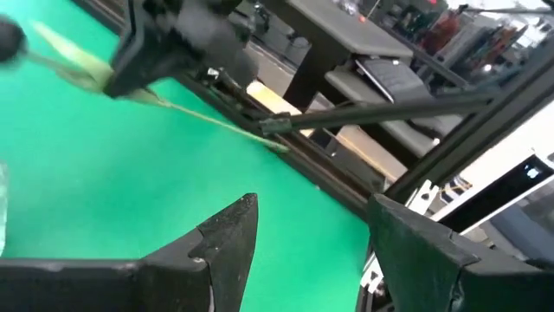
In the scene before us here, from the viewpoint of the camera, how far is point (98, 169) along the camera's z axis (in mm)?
275

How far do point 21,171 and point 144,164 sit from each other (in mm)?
101

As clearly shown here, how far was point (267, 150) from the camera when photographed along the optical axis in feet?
1.464

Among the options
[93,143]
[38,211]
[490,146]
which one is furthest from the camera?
[490,146]

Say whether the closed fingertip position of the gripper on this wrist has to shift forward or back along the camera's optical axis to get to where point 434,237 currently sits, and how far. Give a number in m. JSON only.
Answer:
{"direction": "back", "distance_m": 0.040}

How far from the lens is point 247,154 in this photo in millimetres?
410

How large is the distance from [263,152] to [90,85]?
0.256 meters

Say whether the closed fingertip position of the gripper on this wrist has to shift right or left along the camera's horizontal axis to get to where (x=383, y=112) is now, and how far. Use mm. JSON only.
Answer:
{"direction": "right", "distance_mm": 126}

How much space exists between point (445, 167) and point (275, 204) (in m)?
0.232

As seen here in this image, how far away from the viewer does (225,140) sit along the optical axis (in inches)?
16.09

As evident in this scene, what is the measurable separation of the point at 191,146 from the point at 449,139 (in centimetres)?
33.5

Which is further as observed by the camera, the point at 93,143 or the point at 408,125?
the point at 408,125

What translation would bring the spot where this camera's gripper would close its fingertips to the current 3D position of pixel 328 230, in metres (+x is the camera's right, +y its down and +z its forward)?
(0.057, 0.080, 0.273)

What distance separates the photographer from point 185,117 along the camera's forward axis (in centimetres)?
40.0

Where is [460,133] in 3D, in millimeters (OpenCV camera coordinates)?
(228, -32, 349)

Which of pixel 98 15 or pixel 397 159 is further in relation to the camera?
pixel 397 159

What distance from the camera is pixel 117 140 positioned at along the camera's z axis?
0.311m

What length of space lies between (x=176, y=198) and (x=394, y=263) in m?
0.258

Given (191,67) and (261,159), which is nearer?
(191,67)

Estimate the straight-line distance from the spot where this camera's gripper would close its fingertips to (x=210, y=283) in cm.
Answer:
5.8

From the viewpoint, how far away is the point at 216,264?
6.1 centimetres

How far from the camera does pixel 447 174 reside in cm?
37.9

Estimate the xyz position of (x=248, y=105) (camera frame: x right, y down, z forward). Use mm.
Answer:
(-52, -90, 474)

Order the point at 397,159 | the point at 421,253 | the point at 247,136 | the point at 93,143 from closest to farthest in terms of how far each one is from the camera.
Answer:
1. the point at 421,253
2. the point at 93,143
3. the point at 247,136
4. the point at 397,159

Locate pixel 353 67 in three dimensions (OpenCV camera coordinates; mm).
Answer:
(194, -239, 733)

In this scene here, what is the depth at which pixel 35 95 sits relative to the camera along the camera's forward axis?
299 mm

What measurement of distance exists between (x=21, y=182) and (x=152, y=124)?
15.1 cm
